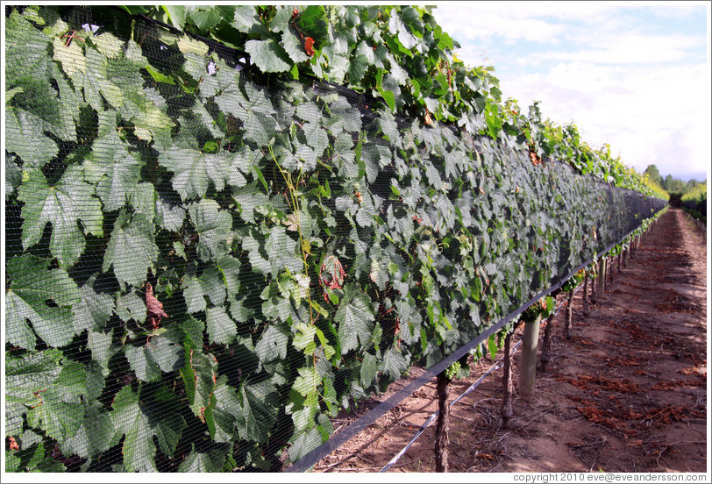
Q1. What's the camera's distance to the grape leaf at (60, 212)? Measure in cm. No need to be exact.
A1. About 87 centimeters.

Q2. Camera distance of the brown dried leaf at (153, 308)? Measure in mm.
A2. The depth is 971 millimeters.

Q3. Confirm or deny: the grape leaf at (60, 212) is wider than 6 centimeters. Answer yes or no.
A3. yes

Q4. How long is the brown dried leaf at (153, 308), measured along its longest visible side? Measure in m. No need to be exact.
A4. Approximately 0.07 meters.

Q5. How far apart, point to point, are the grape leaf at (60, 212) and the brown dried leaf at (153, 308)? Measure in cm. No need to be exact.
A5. Around 21 centimeters, point to point.

